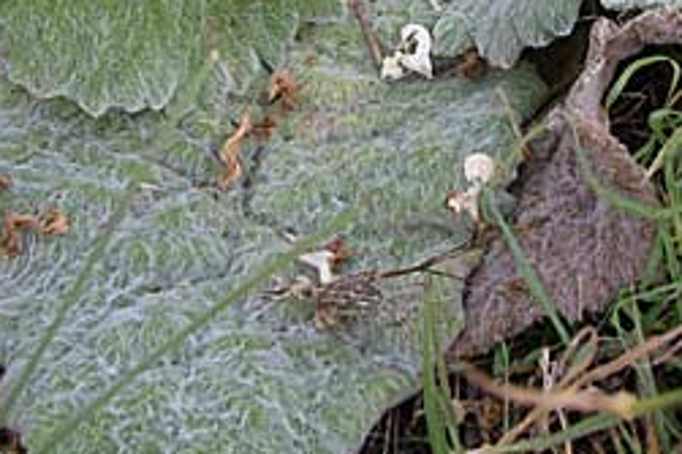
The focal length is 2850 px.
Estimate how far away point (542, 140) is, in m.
0.806
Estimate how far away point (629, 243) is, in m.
0.775
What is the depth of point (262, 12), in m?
0.833
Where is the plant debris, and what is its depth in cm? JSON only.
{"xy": [574, 199], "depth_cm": 78.6}
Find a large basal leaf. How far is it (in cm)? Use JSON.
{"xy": [213, 240], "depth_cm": 79.8}
